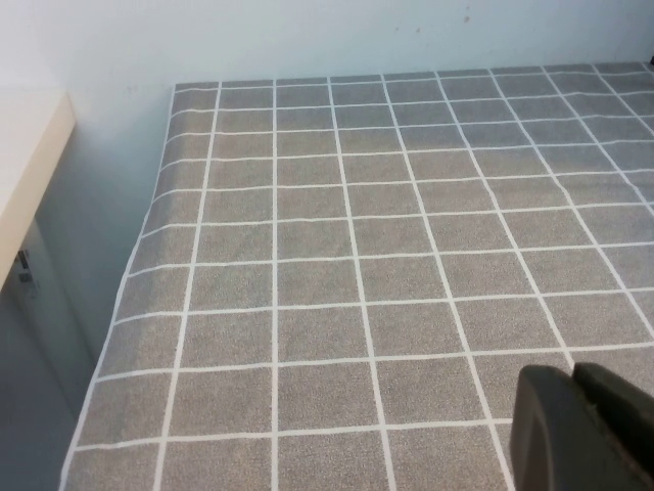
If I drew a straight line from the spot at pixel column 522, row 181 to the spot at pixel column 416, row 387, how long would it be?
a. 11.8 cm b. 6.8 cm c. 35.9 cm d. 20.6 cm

d

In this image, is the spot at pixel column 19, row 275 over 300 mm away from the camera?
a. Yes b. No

a

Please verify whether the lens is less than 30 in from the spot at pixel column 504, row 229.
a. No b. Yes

b

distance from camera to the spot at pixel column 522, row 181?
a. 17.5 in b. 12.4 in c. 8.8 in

a

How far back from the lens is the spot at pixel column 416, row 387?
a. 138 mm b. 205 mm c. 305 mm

c

